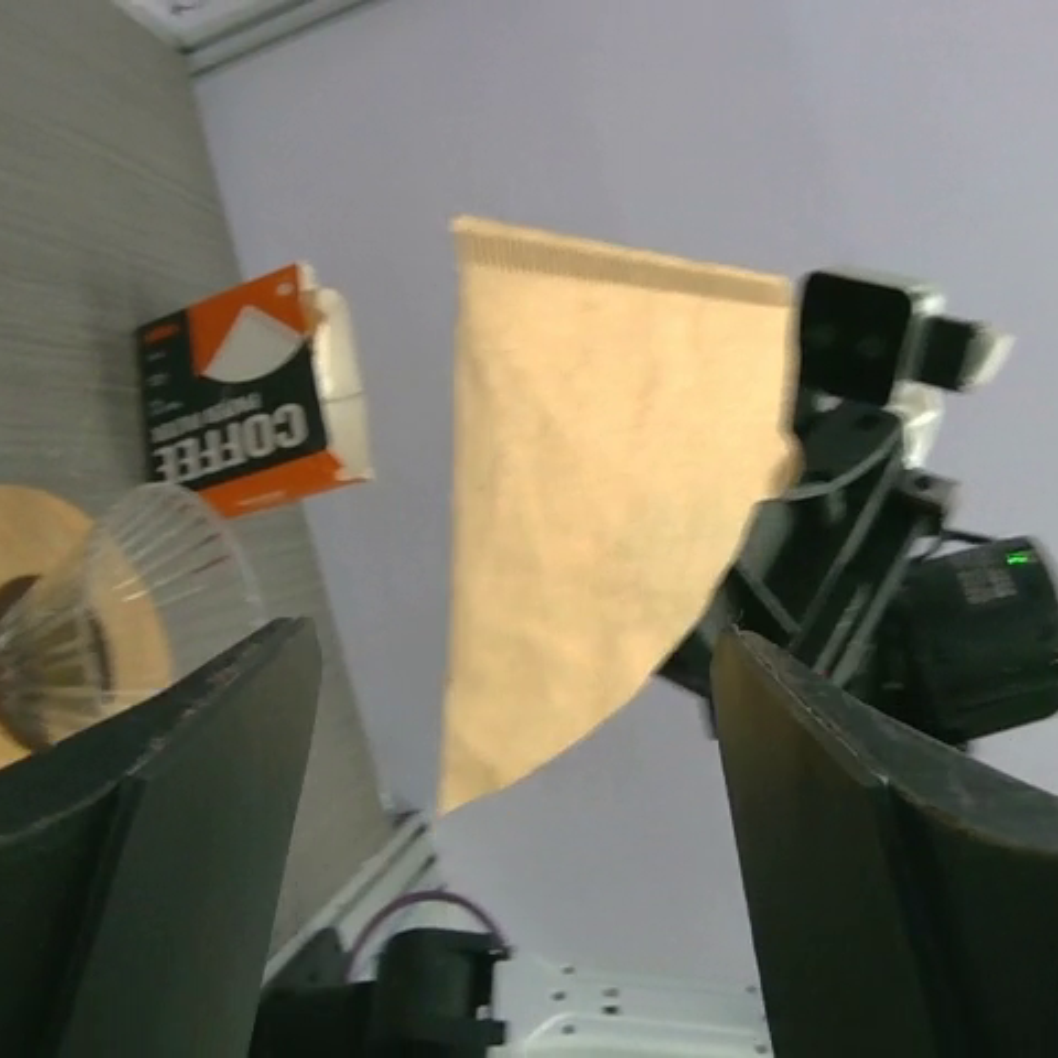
need width of the orange box
[A] 264 mm
[B] 142 mm
Answer: [B]
